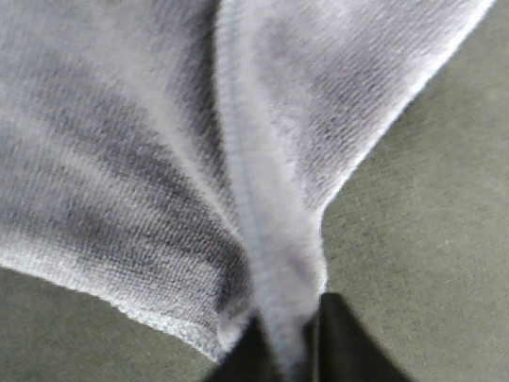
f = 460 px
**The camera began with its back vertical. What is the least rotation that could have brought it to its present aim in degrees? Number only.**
62

